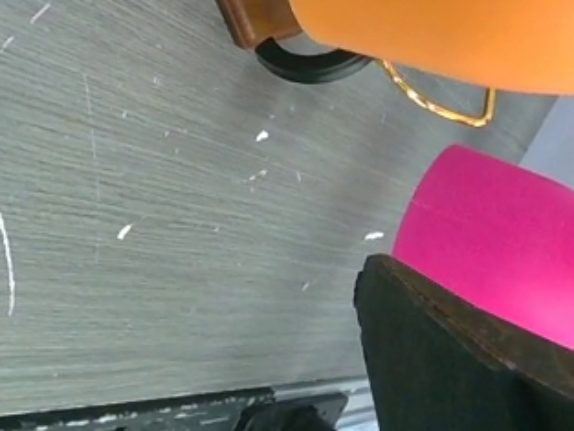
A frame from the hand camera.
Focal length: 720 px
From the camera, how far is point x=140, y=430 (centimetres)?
approximately 48.9 cm
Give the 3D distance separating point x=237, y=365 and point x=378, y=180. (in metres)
approximately 0.184 m
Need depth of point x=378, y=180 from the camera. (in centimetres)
approximately 59.0 cm
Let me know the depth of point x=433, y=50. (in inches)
approximately 6.8 in
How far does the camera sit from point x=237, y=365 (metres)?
approximately 0.557 m
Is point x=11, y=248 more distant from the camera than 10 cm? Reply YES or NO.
YES
